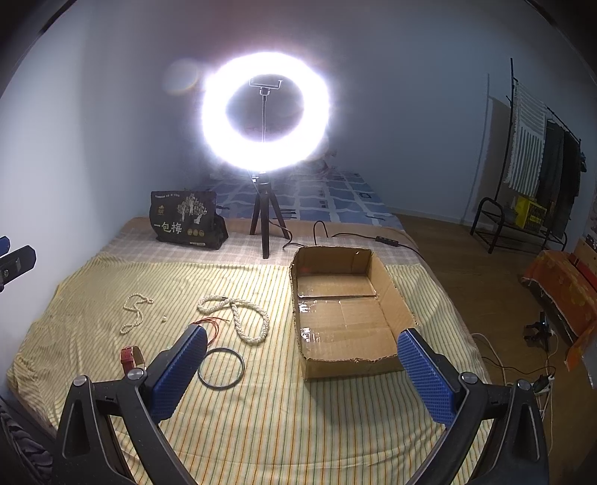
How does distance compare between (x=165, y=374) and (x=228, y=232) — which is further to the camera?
(x=228, y=232)

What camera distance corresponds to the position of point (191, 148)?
1056mm

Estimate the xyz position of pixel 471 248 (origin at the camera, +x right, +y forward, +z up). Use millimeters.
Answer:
(1328, 1423, 87)

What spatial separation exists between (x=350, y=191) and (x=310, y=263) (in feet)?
2.73

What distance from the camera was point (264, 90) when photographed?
1.263 feet

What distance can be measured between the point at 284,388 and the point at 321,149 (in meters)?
1.18

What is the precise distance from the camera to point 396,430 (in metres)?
0.22

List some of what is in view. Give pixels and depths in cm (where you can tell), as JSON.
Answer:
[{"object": "clothes rack", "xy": [537, 157]}, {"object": "box", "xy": [343, 310], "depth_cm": 40.3}, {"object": "bangle", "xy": [221, 368]}]

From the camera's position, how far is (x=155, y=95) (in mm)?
616

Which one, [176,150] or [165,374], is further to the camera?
[176,150]

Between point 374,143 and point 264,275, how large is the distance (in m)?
1.58

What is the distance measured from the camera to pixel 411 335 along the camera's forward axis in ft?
0.31

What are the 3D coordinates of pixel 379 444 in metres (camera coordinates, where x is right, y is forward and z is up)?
(0.097, 0.203, -0.229)

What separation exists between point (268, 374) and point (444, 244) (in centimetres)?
160.3

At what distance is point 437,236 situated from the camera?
1541 millimetres

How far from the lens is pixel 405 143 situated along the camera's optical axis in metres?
1.54

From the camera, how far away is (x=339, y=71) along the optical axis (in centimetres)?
127.9

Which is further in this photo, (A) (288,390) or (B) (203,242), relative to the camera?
(B) (203,242)
